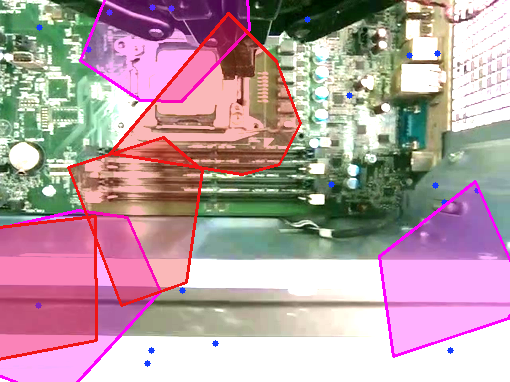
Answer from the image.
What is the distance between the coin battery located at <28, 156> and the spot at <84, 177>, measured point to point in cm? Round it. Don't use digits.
four centimetres

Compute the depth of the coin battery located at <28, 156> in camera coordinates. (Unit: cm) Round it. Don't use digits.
twenty-two centimetres

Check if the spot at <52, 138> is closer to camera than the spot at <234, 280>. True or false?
false

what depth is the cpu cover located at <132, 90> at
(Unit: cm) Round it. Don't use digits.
twenty-one centimetres

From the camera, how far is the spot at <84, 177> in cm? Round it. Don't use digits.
twenty-two centimetres

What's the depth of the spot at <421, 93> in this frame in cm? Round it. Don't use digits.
twenty centimetres

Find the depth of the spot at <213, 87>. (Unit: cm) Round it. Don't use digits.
twenty-one centimetres

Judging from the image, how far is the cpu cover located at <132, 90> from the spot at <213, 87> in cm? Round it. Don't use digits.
six centimetres

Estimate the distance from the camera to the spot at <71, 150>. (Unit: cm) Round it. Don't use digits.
twenty-two centimetres

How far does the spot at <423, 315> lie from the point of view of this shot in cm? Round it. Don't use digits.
seven centimetres

